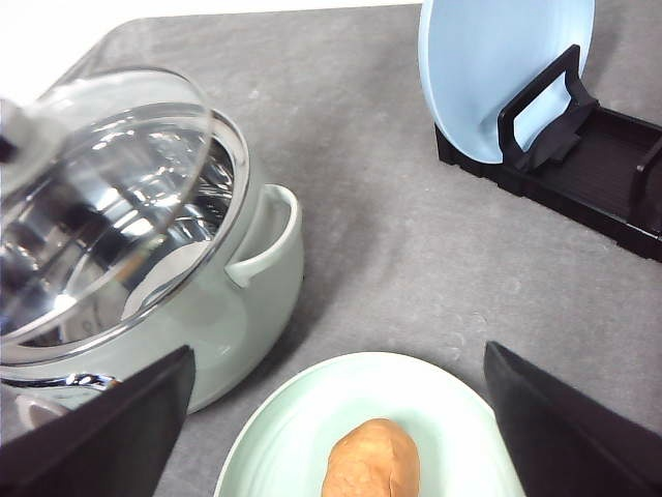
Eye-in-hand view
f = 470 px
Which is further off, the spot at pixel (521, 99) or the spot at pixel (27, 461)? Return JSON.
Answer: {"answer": "spot at pixel (521, 99)"}
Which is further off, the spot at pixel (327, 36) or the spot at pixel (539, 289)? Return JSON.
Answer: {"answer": "spot at pixel (327, 36)"}
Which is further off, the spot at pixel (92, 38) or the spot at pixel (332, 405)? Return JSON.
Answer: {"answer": "spot at pixel (92, 38)"}
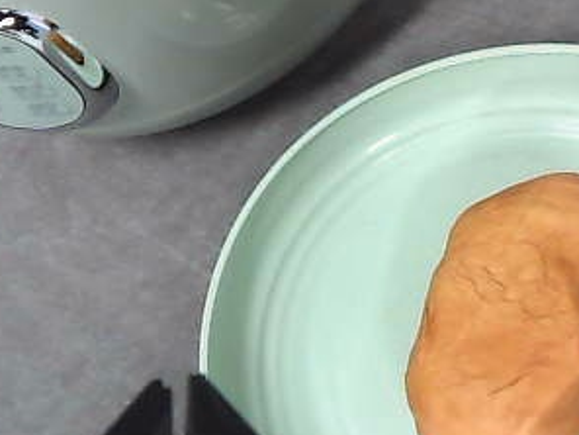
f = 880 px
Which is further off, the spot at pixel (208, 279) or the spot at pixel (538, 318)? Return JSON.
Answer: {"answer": "spot at pixel (208, 279)"}
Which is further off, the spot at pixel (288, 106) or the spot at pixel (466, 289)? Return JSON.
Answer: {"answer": "spot at pixel (288, 106)"}
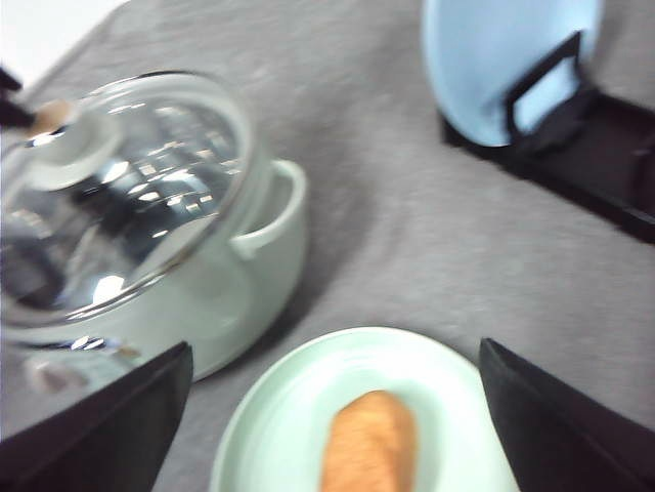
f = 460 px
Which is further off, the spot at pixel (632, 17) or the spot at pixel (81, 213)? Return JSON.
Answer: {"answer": "spot at pixel (632, 17)"}
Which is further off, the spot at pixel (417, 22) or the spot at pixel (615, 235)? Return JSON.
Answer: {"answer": "spot at pixel (417, 22)"}
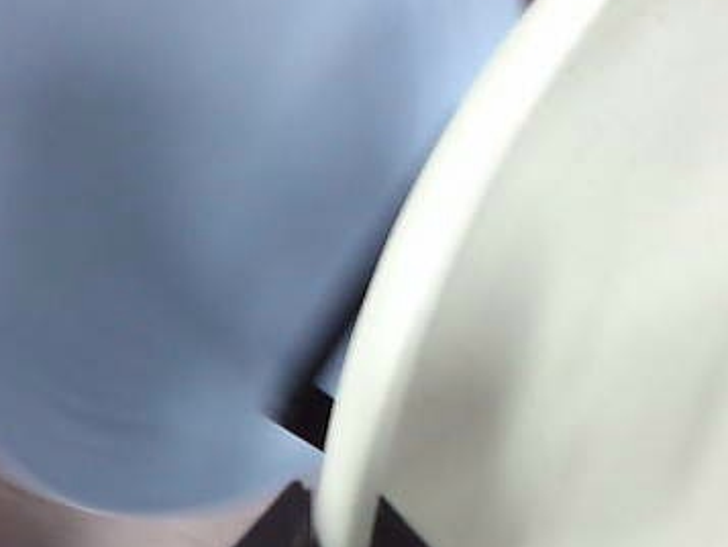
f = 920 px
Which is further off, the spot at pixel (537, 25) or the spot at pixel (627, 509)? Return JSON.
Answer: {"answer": "spot at pixel (627, 509)"}
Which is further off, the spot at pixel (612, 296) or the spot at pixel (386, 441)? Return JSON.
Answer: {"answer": "spot at pixel (612, 296)"}
